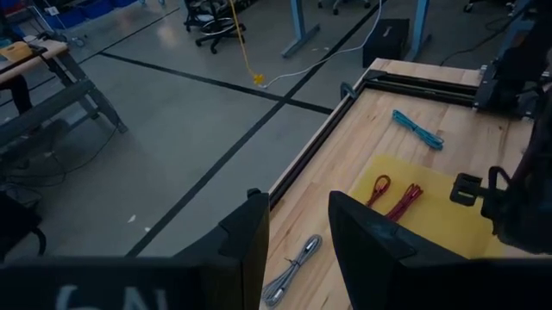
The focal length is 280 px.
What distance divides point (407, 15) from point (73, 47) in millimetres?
5393

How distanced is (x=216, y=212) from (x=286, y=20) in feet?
10.409

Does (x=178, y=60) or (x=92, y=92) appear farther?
(x=178, y=60)

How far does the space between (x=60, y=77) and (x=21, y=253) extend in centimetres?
142.6

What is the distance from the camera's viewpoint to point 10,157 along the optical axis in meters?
2.433

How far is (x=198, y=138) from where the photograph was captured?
2.441 meters

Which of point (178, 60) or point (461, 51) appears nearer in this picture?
point (461, 51)

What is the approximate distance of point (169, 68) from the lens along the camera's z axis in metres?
3.576

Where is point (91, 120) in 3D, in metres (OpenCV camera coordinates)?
(-2.044, -0.415, 3.033)

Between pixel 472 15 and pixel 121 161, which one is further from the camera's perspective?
pixel 472 15

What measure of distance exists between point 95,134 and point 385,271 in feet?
10.996

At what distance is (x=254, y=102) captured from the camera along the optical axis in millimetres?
2663

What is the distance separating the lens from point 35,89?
12.054ft

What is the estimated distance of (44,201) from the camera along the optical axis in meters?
2.259

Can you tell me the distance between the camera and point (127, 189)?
2164mm

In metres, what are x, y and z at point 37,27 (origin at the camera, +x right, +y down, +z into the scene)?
(-3.805, -2.056, 4.369)

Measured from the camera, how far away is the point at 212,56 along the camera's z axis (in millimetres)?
3561
